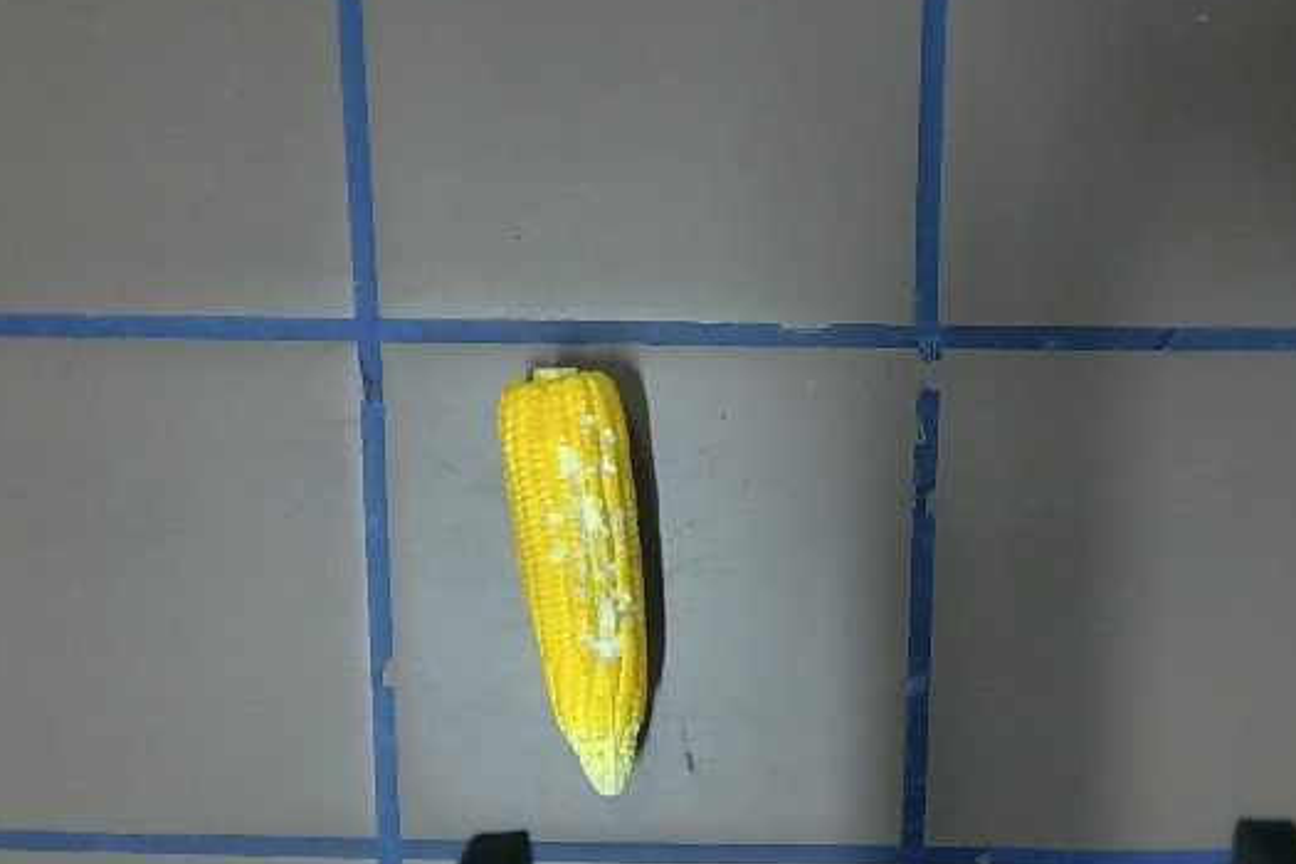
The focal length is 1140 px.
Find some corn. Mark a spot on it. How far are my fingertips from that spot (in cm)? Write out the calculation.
Where the fingertips would meet: at (872, 853), depth ≈ 16.0 cm
Corn: at (561, 420), depth ≈ 46.2 cm
Ahead = object depth − fingertip depth = 46.2 − 16.0 = 30.2 cm
Right of the fingertips ≈ -10.4 cm
Down from the fingertips ≈ -6.5 cm
Straight-line distance = √(ahead² + right² + down²) = √(30.2² + (-10.4)² + (-6.5)²) = 32.6 cm
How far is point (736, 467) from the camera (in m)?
0.498
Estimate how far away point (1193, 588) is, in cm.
50.4
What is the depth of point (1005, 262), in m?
0.482
